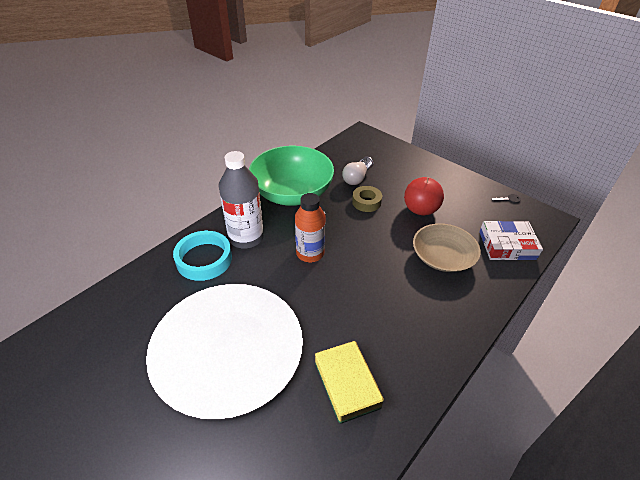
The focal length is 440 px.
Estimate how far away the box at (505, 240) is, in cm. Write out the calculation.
Real span ~ 9.1 cm
Endpoints: (483, 240), (538, 240)
Apparent span = 538 - 483 = 55 px
Depth = focal length * real span / apparent span = 440 * 9.1 / 55 = 72.8 cm
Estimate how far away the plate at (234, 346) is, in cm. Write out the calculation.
Real span ~ 21.5 cm
Endpoints: (153, 387), (295, 316)
Apparent span = sqrt((295 - 153)**2 + (387 - 316)**2) = 159 px
Depth = focal length * real span / apparent span = 440 * 21.5 / 159 = 59.5 cm
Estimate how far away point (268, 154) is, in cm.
90.9
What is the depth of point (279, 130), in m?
2.73
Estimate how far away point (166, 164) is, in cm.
246.9
